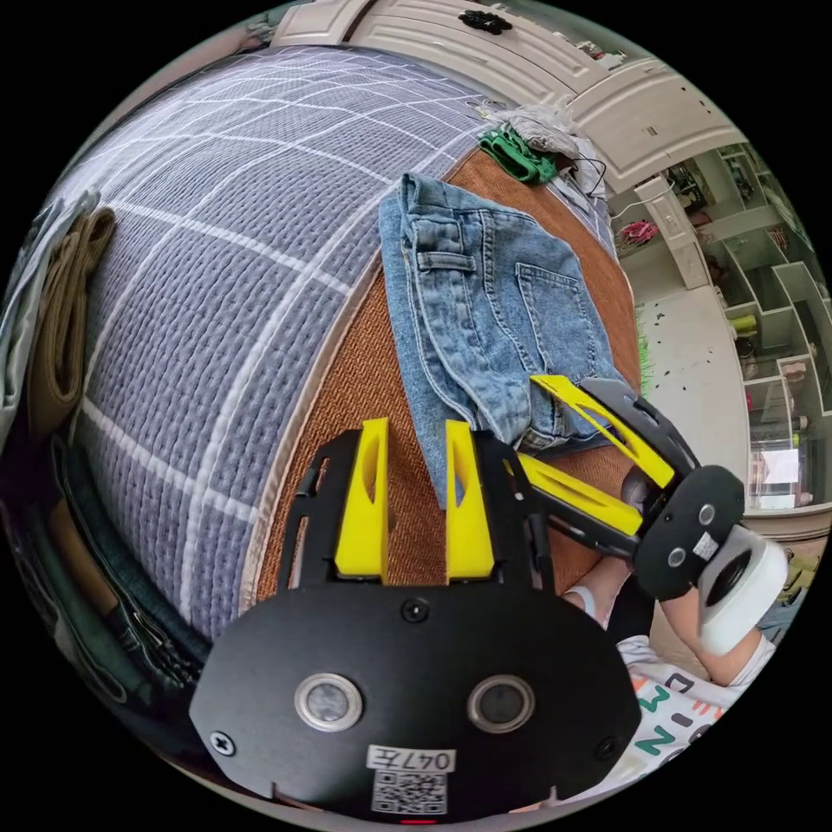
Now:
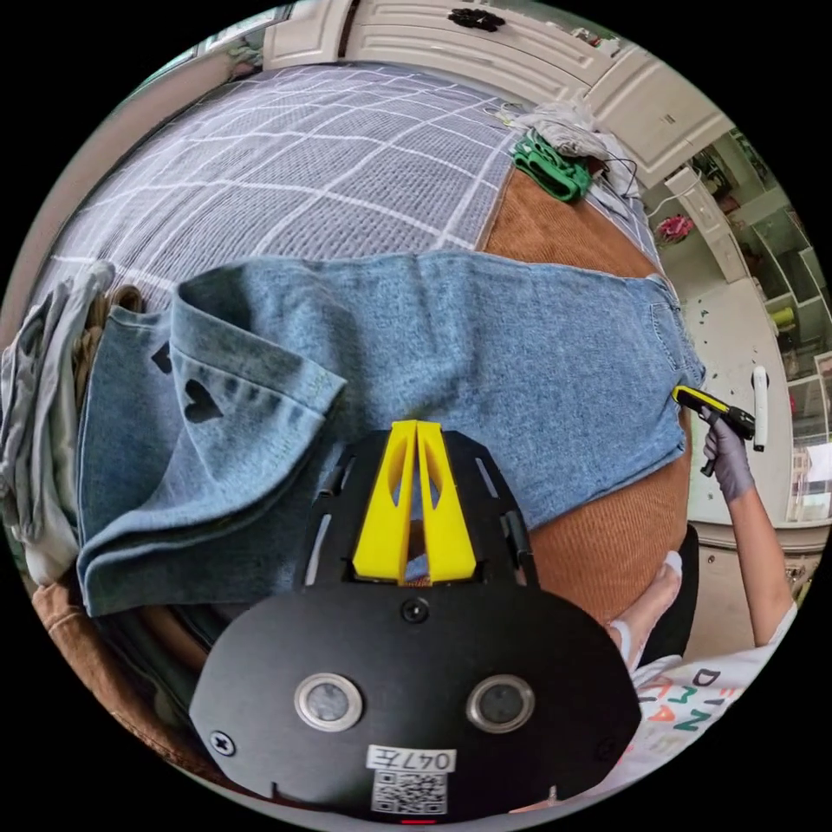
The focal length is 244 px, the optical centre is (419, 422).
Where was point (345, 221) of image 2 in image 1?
[307, 165]
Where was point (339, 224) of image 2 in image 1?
[300, 167]
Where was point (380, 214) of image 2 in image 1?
[340, 163]
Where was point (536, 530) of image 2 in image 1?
hidden
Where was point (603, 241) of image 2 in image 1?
[557, 221]
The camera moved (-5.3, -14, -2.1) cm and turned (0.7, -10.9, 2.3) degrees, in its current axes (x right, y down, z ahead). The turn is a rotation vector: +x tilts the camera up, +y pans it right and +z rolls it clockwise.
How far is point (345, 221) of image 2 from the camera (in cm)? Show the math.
Same point in image 1: (307, 165)
Lens distortion: too large to triangulate
Depth by eye ≈ 38.2 cm
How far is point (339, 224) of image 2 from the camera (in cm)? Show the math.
Same point in image 1: (300, 167)
Lens distortion: too large to triangulate
Depth by eye ≈ 37.6 cm
